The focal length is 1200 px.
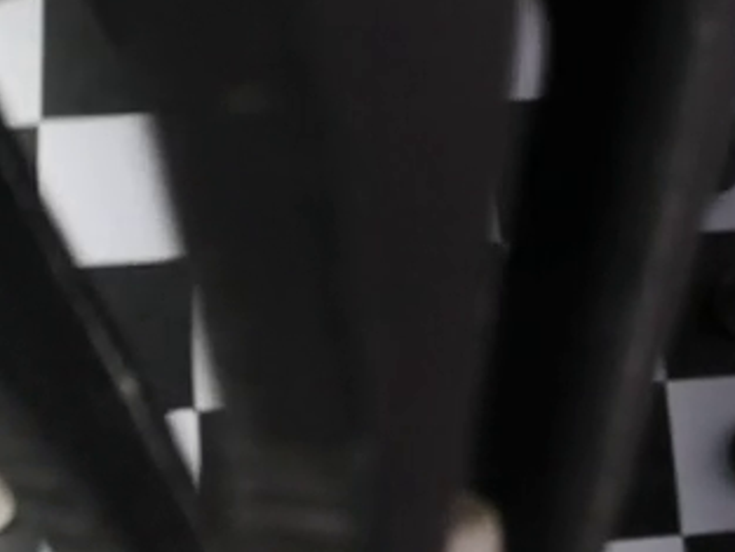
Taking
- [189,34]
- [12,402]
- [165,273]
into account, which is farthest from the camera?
[165,273]

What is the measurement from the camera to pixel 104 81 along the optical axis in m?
0.25

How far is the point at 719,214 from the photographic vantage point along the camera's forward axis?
25.4 cm

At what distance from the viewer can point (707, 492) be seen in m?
0.24

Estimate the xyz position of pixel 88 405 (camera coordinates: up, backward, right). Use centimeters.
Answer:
(-0.9, -7.9, -1.9)

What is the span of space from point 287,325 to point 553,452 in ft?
0.14

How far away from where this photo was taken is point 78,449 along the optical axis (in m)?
0.08

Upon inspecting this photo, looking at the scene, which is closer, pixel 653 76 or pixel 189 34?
pixel 189 34

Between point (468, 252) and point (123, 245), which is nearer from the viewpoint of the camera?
point (468, 252)

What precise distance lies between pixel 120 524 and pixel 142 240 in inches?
6.77

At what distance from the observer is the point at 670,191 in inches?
3.10

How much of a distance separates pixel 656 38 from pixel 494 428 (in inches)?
1.30

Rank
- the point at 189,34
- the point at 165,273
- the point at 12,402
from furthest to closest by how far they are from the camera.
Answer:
the point at 165,273 > the point at 12,402 > the point at 189,34

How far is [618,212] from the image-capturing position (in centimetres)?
8.0

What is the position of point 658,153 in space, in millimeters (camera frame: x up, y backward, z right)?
(8, -78, 19)

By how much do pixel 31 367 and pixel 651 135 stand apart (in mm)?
43

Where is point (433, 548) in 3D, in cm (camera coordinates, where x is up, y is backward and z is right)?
(-1.5, -6.5, 0.4)

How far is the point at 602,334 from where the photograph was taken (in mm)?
83

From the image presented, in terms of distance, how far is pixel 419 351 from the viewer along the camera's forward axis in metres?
0.06

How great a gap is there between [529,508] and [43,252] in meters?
0.04

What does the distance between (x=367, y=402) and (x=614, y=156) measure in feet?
0.11

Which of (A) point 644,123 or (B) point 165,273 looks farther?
(B) point 165,273

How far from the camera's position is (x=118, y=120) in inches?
9.85
